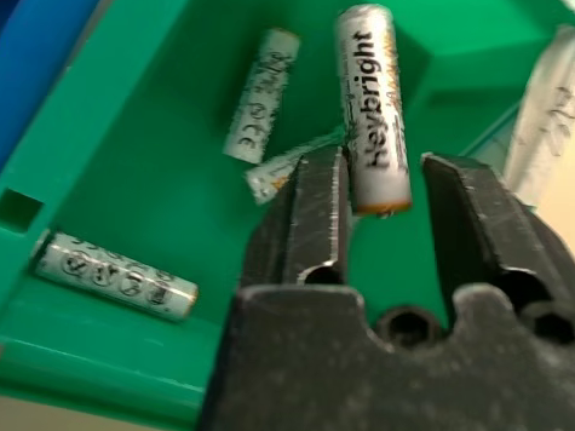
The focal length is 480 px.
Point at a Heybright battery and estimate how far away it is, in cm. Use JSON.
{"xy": [372, 107], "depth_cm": 11.0}
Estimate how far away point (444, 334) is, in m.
0.056
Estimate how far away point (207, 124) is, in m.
0.178
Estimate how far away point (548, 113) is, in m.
0.147
